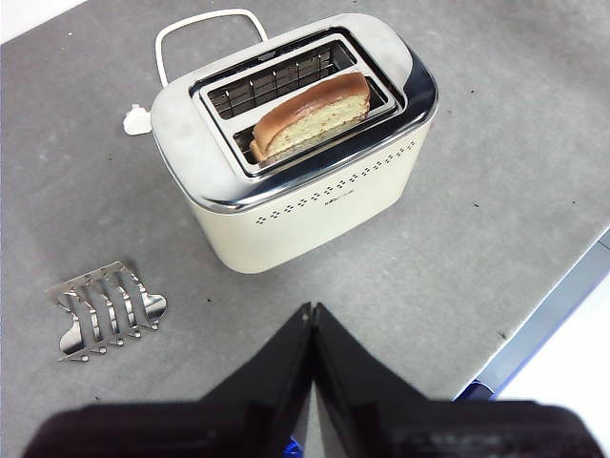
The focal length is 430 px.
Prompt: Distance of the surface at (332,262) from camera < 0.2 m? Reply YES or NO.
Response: NO

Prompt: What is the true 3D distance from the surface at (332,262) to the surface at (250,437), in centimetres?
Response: Approx. 46.3 cm

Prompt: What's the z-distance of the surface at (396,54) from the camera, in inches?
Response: Approx. 16.4 in

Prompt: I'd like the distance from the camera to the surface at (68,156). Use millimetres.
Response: Approx. 572 mm

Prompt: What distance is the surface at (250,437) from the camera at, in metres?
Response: Approx. 0.057 m

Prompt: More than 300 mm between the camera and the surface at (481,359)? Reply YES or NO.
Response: YES

